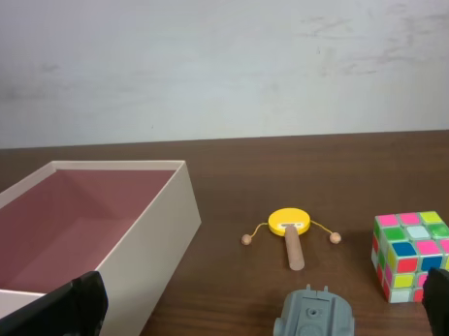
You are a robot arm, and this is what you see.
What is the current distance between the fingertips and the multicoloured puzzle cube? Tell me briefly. The fingertips are 211 mm from the multicoloured puzzle cube.
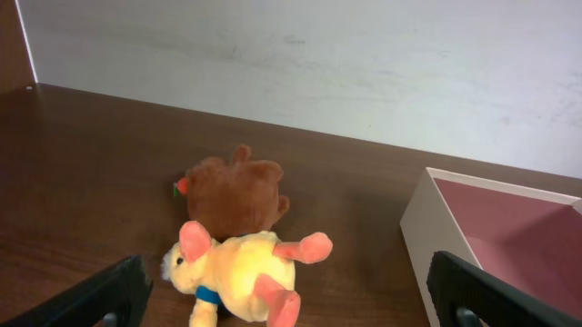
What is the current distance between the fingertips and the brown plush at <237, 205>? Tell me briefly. The fingertips are 200 mm from the brown plush at <237, 205>.
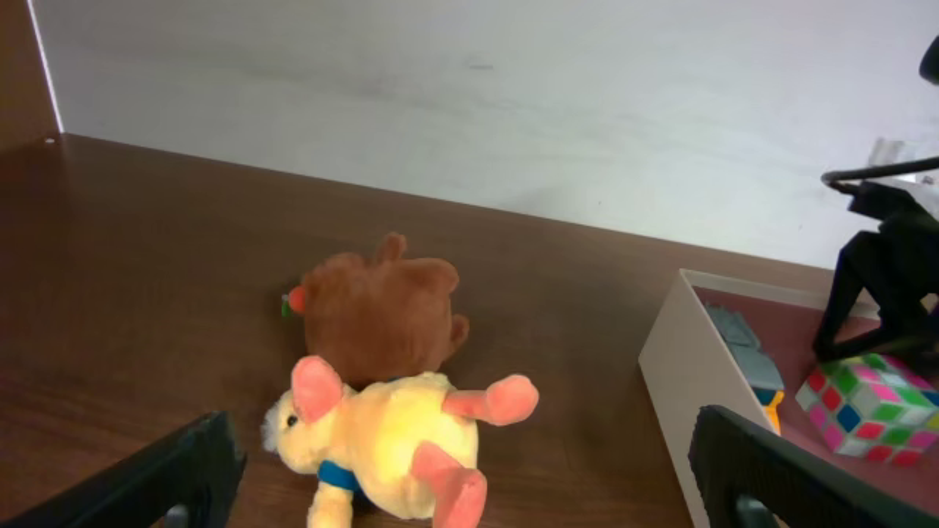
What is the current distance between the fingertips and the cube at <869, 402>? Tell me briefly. The fingertips are 364 mm from the cube at <869, 402>.
